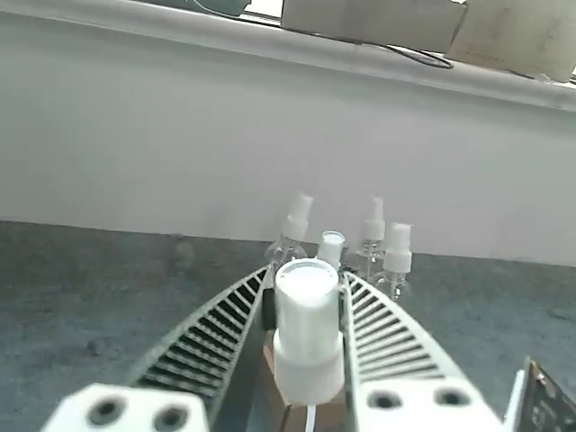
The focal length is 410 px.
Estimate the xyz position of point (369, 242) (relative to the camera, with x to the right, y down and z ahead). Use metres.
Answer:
(0.078, 0.025, 0.384)

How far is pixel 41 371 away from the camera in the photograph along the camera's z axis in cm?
32.1

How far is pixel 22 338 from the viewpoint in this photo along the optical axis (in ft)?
1.13

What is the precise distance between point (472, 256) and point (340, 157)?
26.5 cm

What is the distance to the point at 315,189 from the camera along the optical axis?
0.53m

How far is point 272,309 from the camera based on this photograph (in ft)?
0.40

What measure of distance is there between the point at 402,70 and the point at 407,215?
0.22 m

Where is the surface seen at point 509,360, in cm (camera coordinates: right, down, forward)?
(23.4, 15.1, 42.8)

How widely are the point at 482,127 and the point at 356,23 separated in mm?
226

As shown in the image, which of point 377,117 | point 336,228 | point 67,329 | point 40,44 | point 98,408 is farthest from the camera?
point 336,228

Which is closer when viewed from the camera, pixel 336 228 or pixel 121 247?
pixel 121 247

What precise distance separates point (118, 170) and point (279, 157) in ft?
0.63

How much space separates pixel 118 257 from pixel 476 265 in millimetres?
486

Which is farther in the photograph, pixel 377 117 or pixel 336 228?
pixel 336 228

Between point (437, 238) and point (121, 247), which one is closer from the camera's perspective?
point (121, 247)

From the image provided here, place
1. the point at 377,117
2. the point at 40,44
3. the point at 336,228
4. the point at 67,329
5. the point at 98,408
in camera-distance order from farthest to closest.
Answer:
the point at 336,228, the point at 377,117, the point at 40,44, the point at 67,329, the point at 98,408

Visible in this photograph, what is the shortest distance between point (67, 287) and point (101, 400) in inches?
15.09

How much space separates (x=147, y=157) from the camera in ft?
1.57

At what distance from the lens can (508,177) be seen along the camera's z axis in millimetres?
548

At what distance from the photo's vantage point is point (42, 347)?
0.34 metres

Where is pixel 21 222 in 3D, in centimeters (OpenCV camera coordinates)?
(-32.2, 0.8, 49.3)

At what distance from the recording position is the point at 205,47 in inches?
16.50

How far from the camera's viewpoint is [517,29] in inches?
16.41
